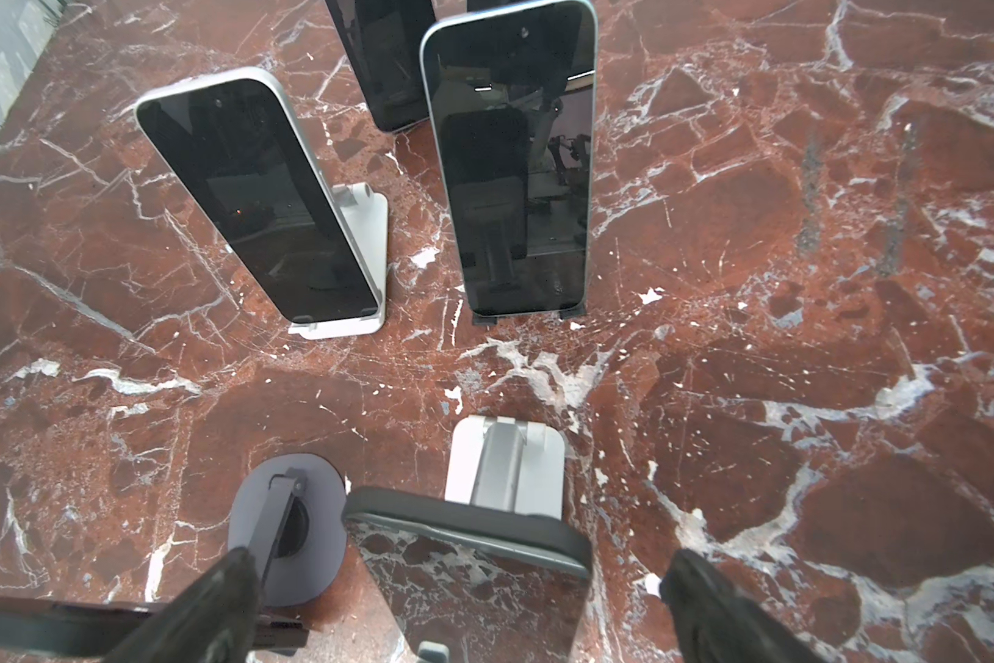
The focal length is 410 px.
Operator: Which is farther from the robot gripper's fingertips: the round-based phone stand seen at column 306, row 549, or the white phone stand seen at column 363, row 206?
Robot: The white phone stand
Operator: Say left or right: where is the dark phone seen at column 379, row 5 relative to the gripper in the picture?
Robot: Left
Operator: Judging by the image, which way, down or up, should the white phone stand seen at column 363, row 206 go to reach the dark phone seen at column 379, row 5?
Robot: Up
